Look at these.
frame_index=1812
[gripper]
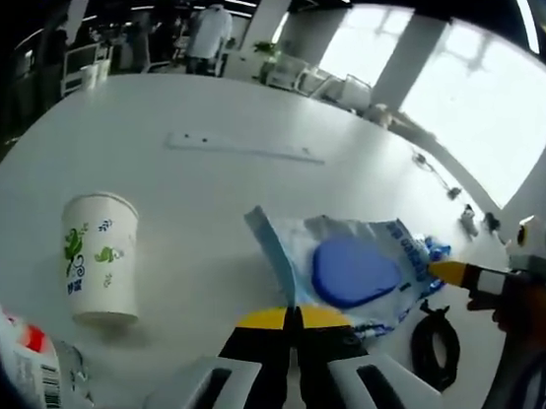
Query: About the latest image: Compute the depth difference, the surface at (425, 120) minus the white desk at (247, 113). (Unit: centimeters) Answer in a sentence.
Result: I'd say 135.5 centimeters.
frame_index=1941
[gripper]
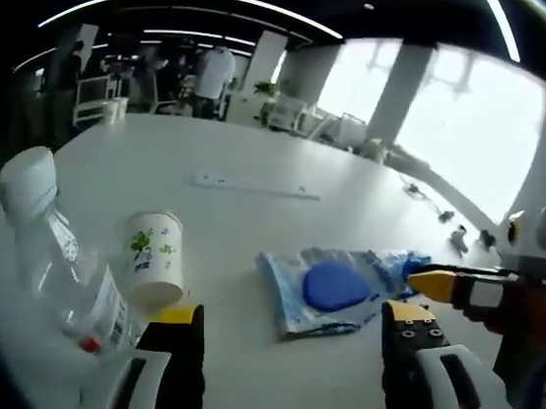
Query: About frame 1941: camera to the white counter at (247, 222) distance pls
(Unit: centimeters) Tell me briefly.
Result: Approximately 33.6 centimeters.
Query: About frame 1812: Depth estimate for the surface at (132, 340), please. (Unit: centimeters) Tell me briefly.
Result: Roughly 10.3 centimeters.
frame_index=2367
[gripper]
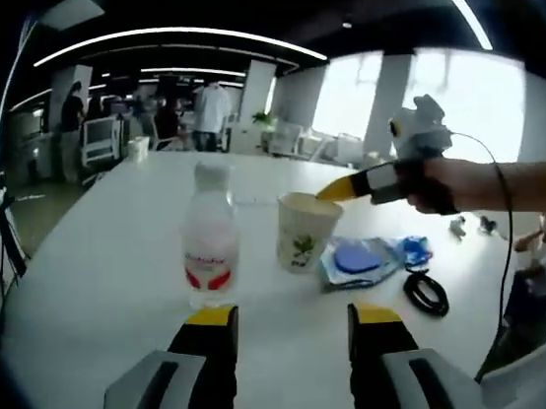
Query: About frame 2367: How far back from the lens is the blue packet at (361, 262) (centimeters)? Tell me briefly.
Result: Depth: 34.8 centimeters.
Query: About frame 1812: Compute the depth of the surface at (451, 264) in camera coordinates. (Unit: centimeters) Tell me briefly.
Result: 15.3 centimeters, roughly.
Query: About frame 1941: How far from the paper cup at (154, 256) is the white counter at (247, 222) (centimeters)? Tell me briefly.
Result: ~18.8 centimeters
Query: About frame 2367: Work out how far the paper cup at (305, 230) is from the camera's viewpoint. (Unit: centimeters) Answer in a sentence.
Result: The paper cup at (305, 230) sits about 19.9 centimeters away.
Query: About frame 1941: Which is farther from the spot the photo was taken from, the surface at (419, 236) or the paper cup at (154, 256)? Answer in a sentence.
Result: I'd go with the surface at (419, 236).
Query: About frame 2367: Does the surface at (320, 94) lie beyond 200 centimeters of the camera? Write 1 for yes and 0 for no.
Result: 1
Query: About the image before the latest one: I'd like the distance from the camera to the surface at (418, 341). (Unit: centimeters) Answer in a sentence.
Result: It's roughly 5.7 centimeters from the lens.
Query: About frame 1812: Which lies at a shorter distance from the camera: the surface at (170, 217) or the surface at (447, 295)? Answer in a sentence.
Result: The surface at (170, 217) is closer.
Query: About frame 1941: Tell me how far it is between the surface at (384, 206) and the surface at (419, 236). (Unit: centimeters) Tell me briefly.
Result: About 15.1 centimeters apart.
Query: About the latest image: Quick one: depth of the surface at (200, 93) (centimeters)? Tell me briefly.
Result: Roughly 216.7 centimeters.
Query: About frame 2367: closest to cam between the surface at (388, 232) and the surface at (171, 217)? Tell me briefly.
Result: The surface at (171, 217), I think.
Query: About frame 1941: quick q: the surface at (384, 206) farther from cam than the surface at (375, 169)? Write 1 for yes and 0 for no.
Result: 0
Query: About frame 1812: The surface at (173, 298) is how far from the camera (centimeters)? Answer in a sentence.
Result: That's 14.2 centimeters.
